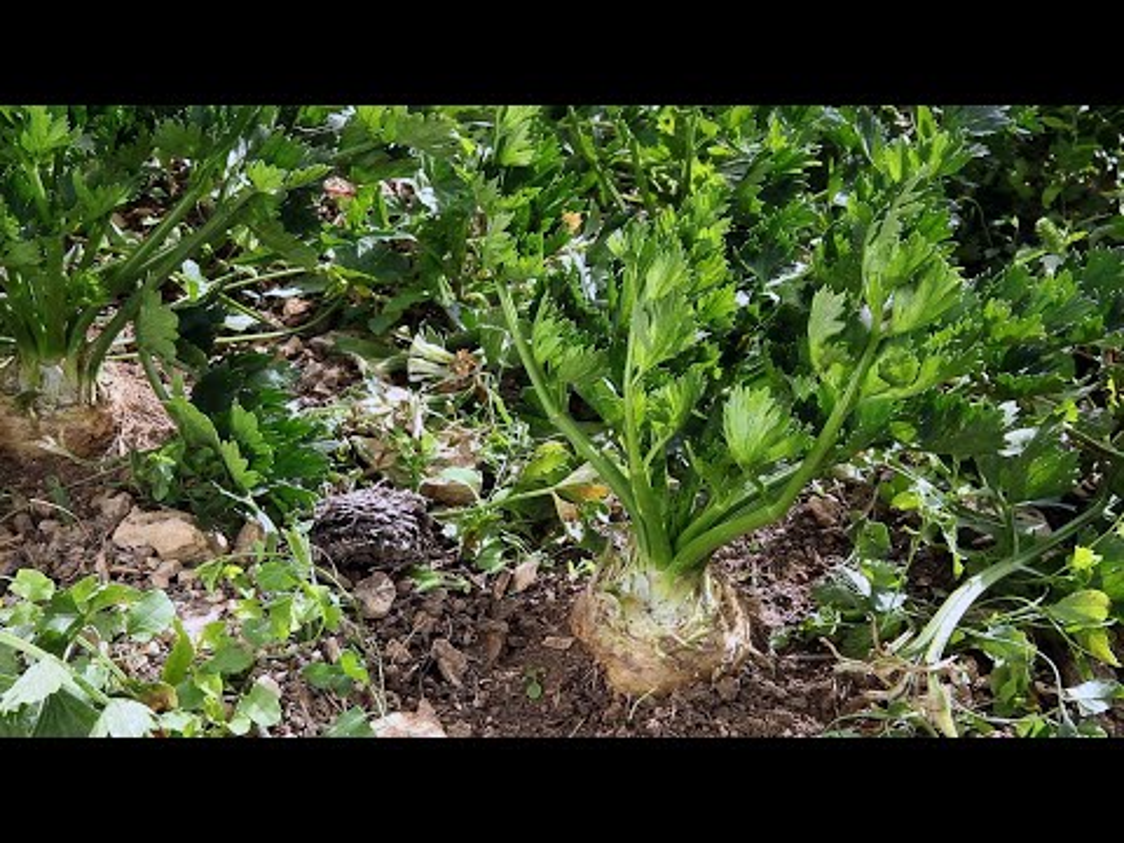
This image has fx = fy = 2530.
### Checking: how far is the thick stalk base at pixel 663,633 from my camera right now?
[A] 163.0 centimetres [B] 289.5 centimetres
A

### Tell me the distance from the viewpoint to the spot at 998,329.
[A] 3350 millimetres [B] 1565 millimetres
B

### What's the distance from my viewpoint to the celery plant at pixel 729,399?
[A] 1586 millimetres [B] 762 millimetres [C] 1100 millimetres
A

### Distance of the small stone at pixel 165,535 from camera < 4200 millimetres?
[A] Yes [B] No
A

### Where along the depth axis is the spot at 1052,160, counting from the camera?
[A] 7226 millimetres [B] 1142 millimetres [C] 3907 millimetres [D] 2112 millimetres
D

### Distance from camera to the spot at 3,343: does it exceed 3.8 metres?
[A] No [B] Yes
A

